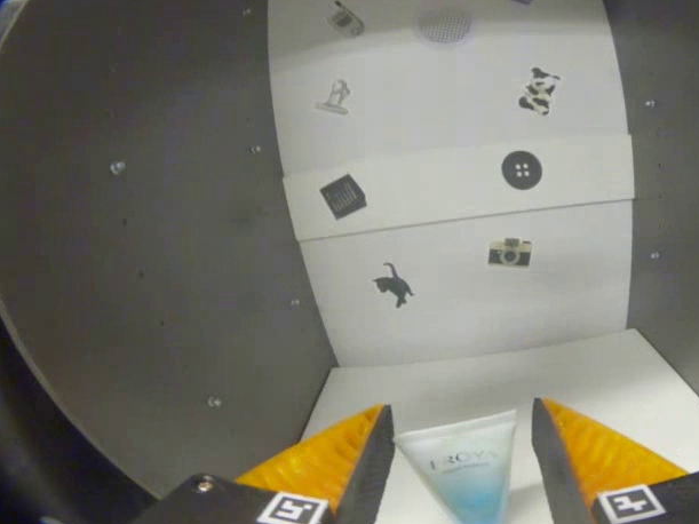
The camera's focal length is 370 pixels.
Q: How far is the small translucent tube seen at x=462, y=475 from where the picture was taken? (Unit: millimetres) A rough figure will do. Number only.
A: 133
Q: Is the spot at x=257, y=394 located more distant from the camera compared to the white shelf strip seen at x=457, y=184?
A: No
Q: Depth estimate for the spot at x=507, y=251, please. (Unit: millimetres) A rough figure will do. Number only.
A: 341
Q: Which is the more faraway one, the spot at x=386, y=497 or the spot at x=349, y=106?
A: spot at x=349, y=106
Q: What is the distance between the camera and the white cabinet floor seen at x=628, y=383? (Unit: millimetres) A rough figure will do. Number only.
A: 244
